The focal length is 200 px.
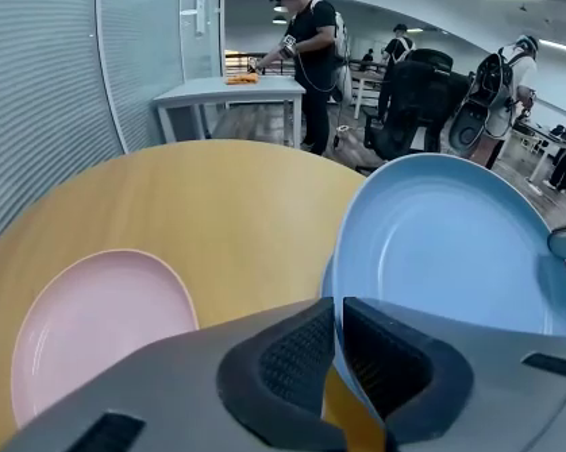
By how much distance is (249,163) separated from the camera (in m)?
0.44

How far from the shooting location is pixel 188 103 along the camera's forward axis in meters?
1.23

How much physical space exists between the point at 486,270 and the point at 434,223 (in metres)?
0.06

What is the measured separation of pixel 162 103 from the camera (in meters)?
1.21

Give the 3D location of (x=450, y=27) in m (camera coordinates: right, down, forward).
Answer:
(3.830, -4.955, 2.498)

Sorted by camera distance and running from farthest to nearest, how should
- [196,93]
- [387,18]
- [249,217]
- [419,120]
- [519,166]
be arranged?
[387,18] → [519,166] → [196,93] → [419,120] → [249,217]

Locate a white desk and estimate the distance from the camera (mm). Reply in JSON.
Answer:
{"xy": [222, 89], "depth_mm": 1244}

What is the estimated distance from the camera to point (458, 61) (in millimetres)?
3240

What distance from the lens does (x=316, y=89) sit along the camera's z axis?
1.46 metres

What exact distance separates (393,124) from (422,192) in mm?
1311

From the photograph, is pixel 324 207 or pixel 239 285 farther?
pixel 324 207

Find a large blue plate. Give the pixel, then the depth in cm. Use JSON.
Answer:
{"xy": [459, 247], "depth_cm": 12.3}

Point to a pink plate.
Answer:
(93, 324)

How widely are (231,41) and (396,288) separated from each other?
5640 millimetres

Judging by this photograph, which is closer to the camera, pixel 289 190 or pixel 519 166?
pixel 289 190

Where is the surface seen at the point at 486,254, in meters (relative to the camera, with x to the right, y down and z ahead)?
(0.163, 0.030, 0.115)

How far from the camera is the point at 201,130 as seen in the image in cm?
226.3

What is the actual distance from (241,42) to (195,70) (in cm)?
301.2

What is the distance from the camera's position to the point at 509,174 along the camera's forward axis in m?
1.86

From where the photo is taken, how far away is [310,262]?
0.26 metres
